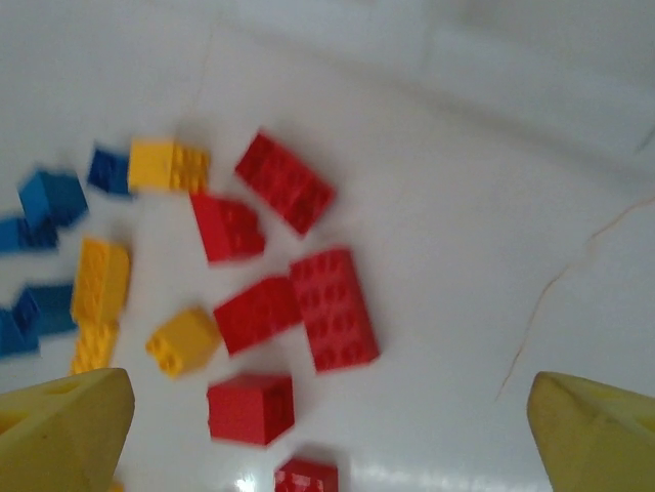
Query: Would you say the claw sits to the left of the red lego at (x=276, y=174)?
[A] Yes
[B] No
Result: B
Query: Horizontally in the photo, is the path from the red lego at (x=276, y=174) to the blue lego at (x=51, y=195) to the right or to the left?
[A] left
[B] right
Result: A
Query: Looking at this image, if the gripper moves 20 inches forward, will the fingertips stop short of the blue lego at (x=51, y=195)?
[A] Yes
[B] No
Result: B
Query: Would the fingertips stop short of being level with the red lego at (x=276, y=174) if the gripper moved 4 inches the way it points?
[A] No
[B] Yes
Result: B
